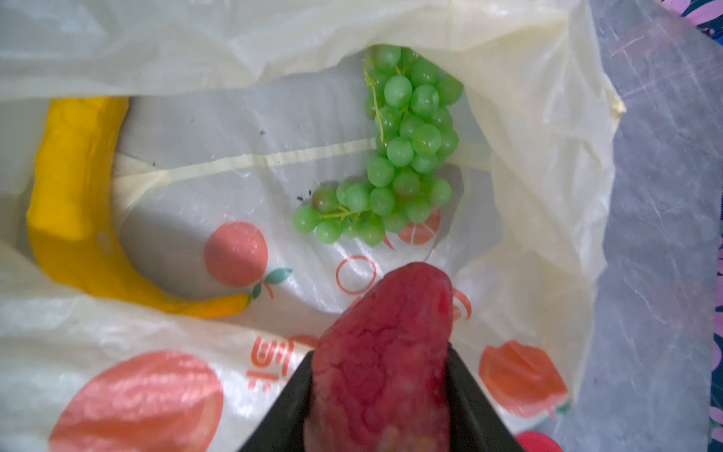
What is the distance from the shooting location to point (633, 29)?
302 millimetres

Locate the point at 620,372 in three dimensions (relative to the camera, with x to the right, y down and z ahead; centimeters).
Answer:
(26.8, 15.8, 27.8)

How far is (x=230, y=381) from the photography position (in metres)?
0.13

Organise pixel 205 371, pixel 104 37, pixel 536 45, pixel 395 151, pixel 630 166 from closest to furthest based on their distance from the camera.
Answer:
pixel 104 37
pixel 536 45
pixel 205 371
pixel 395 151
pixel 630 166

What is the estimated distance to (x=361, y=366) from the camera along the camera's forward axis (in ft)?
0.23

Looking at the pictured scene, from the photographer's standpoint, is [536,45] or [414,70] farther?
[414,70]

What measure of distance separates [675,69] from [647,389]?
0.37 m

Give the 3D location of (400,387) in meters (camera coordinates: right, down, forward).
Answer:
(0.007, 0.044, 0.070)

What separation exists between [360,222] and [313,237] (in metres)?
0.04

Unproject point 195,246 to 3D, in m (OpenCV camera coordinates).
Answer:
(-0.126, 0.018, 0.176)

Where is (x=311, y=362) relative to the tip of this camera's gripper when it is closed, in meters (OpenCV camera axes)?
(-0.020, -0.007, -0.013)

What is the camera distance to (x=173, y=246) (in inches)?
6.78

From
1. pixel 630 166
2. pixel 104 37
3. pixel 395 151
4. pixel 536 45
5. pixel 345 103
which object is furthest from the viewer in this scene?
pixel 630 166

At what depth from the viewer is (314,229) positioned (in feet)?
0.65

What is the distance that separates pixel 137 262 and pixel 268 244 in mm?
81

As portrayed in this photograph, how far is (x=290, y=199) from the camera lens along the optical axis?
194 mm

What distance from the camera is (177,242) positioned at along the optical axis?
17.3 cm

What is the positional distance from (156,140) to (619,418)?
19.47 inches

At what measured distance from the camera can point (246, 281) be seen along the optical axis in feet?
0.60

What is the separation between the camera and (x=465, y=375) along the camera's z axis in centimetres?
7.8

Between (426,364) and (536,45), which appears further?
(536,45)

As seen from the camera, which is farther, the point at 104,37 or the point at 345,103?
the point at 345,103

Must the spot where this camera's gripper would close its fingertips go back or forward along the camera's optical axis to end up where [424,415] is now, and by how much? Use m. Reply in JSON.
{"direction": "back", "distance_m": 0.024}

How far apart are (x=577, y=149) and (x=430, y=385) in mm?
100

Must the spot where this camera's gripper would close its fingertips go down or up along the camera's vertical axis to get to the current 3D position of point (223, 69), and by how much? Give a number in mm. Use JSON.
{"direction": "up", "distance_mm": 97}

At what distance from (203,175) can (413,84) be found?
158mm

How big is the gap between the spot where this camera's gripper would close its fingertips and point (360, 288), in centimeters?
11.3
